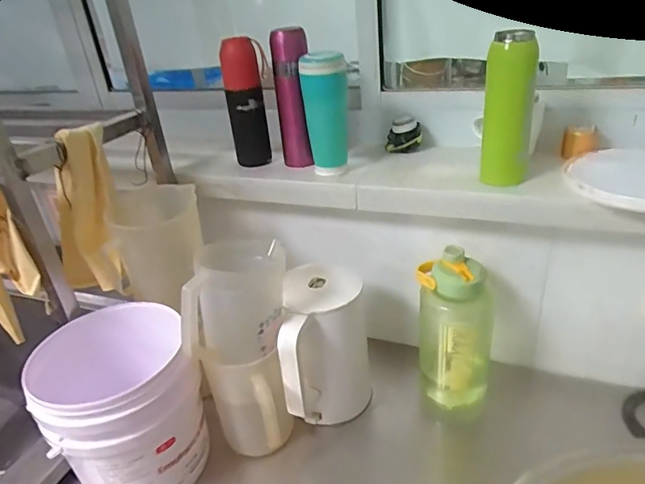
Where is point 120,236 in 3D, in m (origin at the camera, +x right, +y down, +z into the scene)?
(-0.309, -0.009, 0.739)

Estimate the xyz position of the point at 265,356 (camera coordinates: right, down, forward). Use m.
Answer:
(-0.080, 0.162, 0.681)

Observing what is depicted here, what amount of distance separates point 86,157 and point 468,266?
609 mm

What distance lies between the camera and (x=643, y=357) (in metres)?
0.775

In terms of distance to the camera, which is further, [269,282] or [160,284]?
[160,284]

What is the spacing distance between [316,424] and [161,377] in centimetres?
29.6

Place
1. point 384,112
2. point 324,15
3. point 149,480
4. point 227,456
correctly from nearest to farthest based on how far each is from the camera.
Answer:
point 149,480 < point 227,456 < point 384,112 < point 324,15

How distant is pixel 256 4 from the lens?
1199 millimetres

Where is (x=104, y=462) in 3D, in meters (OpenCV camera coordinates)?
(-0.283, 0.287, 0.627)

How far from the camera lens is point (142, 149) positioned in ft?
2.883

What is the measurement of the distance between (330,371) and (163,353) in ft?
0.860

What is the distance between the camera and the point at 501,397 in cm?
82.5

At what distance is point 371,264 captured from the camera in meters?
1.018

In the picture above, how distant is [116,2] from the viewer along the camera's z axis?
2.577 feet

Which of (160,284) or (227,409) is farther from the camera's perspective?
(160,284)

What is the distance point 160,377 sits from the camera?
61.5cm

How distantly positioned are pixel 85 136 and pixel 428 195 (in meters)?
0.543

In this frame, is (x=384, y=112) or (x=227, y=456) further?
(x=384, y=112)

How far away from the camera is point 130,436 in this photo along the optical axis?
610mm

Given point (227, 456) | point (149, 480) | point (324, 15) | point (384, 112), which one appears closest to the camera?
point (149, 480)

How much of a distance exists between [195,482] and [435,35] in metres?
0.859

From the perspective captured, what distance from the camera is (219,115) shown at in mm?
1091

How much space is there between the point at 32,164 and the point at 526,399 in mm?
853
